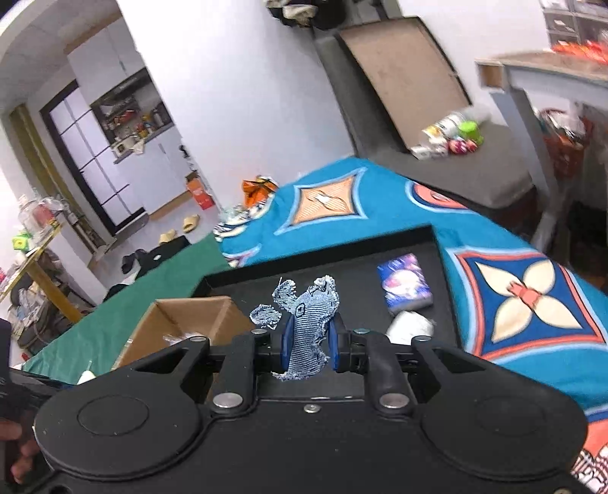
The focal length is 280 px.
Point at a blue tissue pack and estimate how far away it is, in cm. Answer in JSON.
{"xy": [406, 288], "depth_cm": 29.1}
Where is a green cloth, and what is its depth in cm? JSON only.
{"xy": [98, 338], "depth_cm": 50.1}
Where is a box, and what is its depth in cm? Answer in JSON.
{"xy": [201, 314], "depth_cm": 31.1}
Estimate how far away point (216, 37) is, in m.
1.061
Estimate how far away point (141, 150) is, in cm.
206.0
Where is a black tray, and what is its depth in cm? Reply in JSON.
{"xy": [351, 265], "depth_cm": 38.5}
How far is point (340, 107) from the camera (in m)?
1.497
